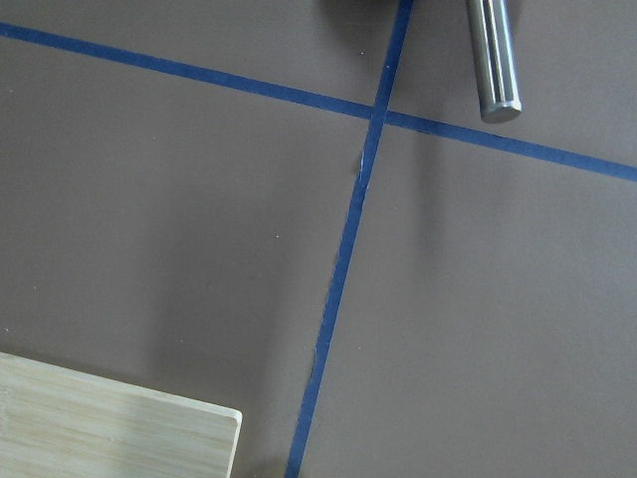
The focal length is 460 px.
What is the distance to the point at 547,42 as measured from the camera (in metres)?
0.336

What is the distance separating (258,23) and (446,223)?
0.666 ft

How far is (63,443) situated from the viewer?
0.326 meters

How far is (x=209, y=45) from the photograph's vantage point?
0.342 metres

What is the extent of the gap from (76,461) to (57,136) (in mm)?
236

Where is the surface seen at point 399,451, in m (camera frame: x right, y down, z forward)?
(0.058, 0.155, 0.333)

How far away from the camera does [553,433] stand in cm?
33.1

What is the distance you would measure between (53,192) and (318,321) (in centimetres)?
22.0

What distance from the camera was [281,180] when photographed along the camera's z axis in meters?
0.339

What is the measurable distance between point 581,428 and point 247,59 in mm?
363

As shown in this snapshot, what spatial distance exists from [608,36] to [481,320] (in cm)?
22.7

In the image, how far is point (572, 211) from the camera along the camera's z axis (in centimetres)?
33.3

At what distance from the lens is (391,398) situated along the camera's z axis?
1.095 feet

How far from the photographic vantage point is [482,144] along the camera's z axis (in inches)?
13.21

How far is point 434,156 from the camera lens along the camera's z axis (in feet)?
1.103

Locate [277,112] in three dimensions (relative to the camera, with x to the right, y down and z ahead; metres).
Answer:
(-0.031, -0.093, 0.340)

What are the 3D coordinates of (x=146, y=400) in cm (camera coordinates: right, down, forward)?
(-12.2, 11.6, 32.6)

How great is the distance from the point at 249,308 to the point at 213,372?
0.054 m
